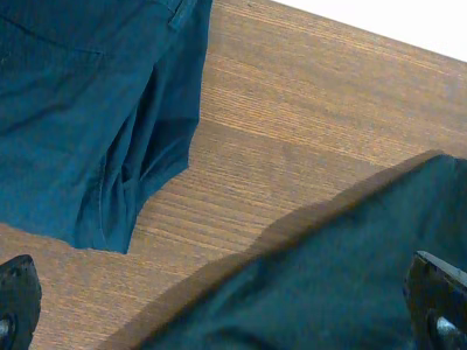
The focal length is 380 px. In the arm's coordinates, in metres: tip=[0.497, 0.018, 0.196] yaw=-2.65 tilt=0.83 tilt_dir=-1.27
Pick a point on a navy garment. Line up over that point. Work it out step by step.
Navy garment: at (30, 29)
Where the gripper would land: (167, 279)
Error right in the image ≈ -0.115 m
Error up in the image ≈ 0.176 m
Image right, in the arm's axes = (cos(yaw), sin(yaw)) = (cos(-2.65), sin(-2.65)) = (-0.882, -0.472)
Image up, in the arm's axes = (-sin(yaw), cos(yaw)) = (0.472, -0.882)
Move = error right · image right + error up · image up = -0.115 · (-0.882, -0.472) + 0.176 · (0.472, -0.882) = (0.185, -0.101) m
Target = tip + move = (0.497, 0.018) + (0.185, -0.101) = (0.682, -0.083) m
Distance to move = √(0.185² + (-0.101)²) = 0.211 m
Lined up before the move (within 0.02 m)? 0.211 ≥ 0.02, so no
